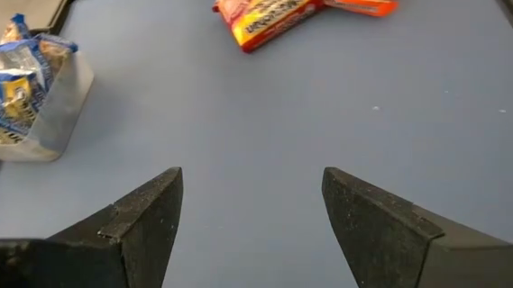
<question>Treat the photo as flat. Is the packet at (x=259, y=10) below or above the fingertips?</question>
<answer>above</answer>
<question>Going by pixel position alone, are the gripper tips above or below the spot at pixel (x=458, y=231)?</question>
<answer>above</answer>
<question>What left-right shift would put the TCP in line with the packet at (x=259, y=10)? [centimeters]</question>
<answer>right 3.4</answer>
